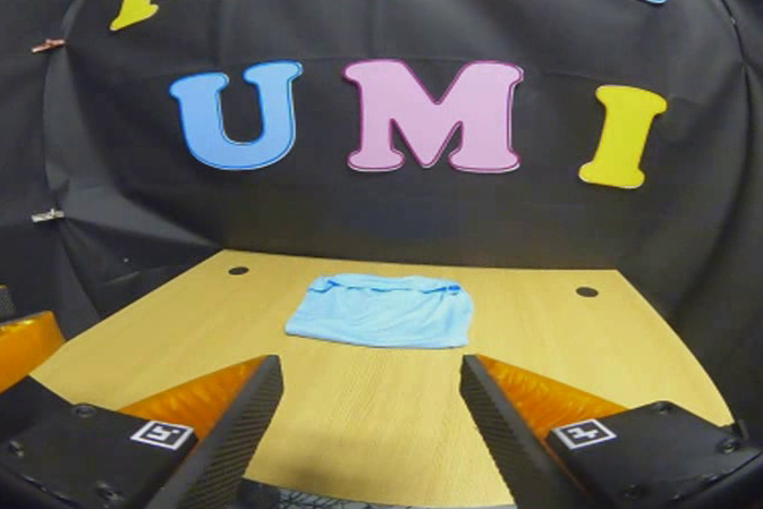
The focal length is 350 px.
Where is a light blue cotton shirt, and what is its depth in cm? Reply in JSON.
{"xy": [375, 311], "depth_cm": 69.8}
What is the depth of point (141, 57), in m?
0.578
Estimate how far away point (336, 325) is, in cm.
64.5
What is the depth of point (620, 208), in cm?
69.0
